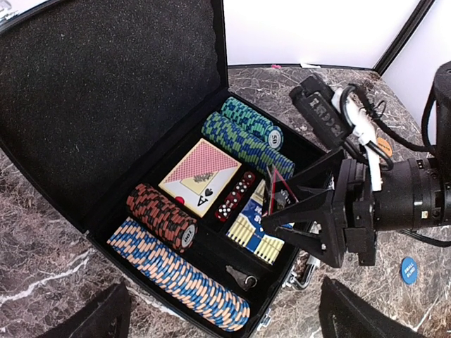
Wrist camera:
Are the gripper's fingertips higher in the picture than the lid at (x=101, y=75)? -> No.
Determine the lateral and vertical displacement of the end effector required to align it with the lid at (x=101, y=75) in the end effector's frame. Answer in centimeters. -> Left by 11.0 centimeters, up by 8.8 centimeters.
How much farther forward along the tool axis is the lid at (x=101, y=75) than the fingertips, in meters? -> Around 0.144 meters.
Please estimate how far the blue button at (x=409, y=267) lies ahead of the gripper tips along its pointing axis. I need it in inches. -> Around 5.8 inches.
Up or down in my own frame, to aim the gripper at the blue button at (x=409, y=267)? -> Down.
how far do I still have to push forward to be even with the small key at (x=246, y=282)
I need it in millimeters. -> Around 121 millimeters.
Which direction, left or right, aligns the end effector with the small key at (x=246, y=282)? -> Right.
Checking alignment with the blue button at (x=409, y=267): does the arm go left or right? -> Right.
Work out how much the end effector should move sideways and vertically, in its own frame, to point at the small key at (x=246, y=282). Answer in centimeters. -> Right by 2.9 centimeters, down by 13.6 centimeters.
